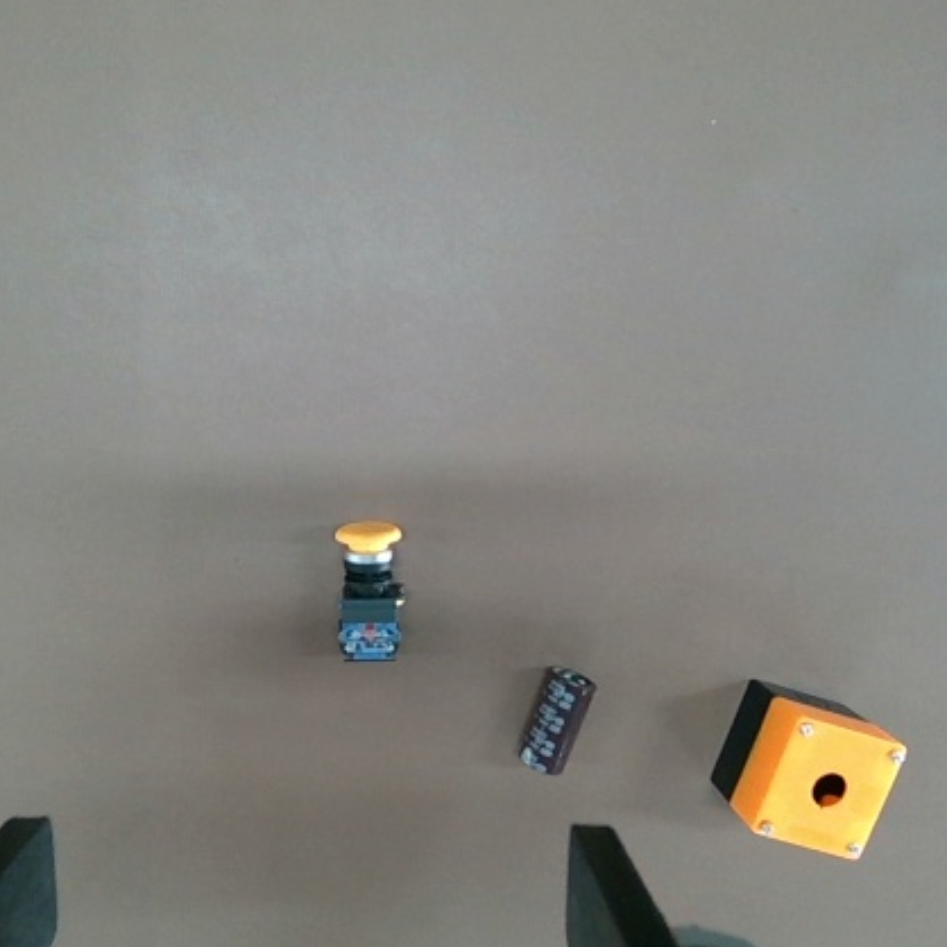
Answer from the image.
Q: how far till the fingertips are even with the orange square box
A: 33.5 centimeters.
